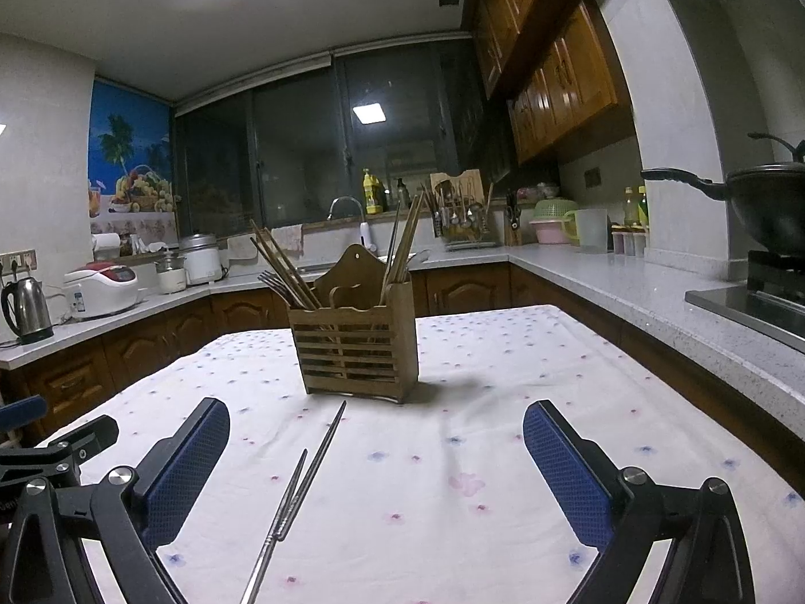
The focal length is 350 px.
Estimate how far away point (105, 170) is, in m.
1.562
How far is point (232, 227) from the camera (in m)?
2.313
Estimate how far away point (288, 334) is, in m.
0.759
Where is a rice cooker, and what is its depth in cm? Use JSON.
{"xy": [98, 289], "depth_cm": 105.1}
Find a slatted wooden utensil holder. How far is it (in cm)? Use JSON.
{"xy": [349, 351], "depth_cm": 41.1}
